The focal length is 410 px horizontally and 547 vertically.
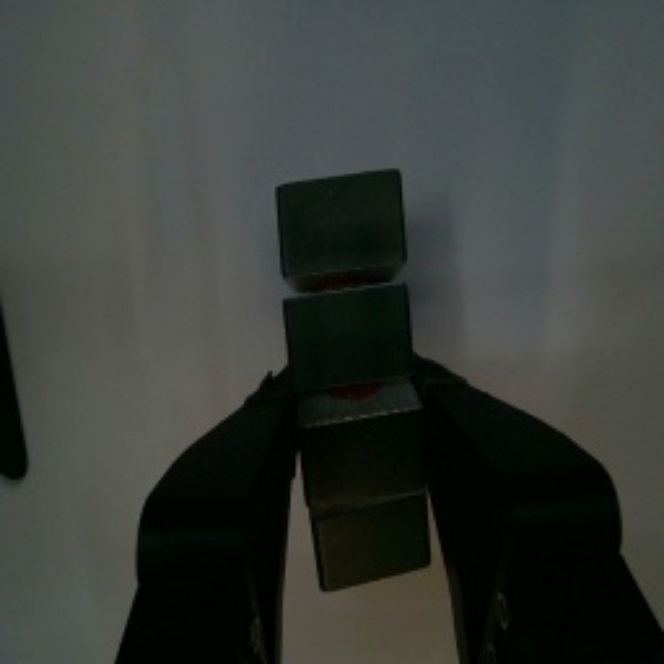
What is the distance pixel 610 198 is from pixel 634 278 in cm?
2.4

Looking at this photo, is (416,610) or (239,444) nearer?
(239,444)

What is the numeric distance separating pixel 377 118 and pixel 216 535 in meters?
0.128

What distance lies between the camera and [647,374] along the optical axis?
152 mm

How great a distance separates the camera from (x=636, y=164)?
0.145m

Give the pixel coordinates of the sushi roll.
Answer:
(346, 307)

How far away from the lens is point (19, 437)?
0.193 meters

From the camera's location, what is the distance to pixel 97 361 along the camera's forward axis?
0.184m

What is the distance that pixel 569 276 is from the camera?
0.500ft

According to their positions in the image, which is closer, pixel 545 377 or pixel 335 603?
pixel 545 377

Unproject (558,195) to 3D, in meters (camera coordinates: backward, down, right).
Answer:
(-0.150, -0.038, 0.084)

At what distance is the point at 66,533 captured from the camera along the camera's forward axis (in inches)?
7.77

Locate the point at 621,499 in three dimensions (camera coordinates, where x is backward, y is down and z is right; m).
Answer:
(-0.159, 0.049, 0.113)

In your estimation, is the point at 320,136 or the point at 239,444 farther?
the point at 320,136

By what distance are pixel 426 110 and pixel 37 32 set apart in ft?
0.541

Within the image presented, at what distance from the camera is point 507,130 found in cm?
15.0

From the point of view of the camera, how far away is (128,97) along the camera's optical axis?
0.168m

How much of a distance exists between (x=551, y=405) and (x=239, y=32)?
0.165m
